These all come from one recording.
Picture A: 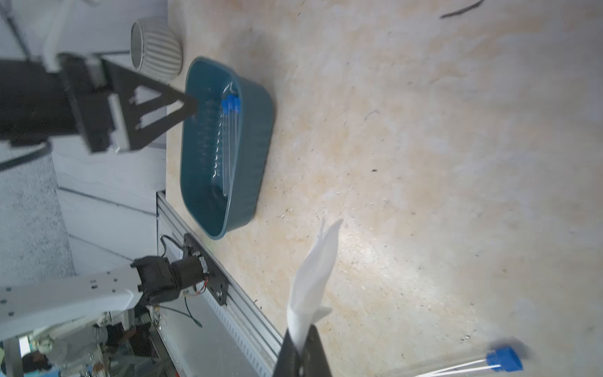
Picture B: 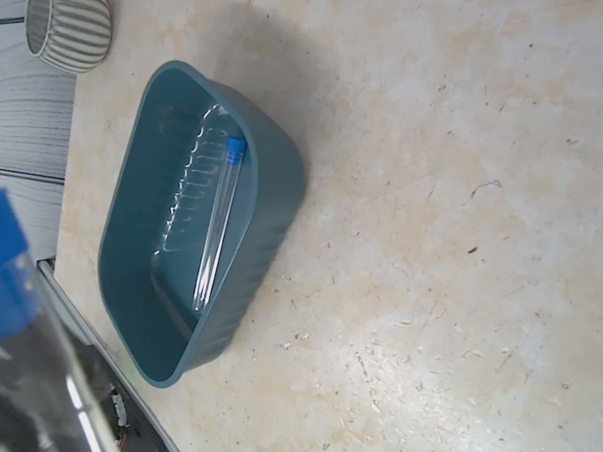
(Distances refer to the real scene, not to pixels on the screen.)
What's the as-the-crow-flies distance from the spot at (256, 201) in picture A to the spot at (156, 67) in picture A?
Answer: 0.33m
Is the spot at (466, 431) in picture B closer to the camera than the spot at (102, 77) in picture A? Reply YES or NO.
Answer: NO
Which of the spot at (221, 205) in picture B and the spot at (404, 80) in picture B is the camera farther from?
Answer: The spot at (221, 205) in picture B
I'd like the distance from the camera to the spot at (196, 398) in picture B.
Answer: 0.46m
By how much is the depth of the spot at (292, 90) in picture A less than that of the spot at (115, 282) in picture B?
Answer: 0.13m
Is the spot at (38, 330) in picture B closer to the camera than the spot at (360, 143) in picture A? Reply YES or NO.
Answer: YES
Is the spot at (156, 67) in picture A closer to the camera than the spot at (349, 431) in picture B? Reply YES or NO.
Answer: NO
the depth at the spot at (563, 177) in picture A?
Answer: 0.16m
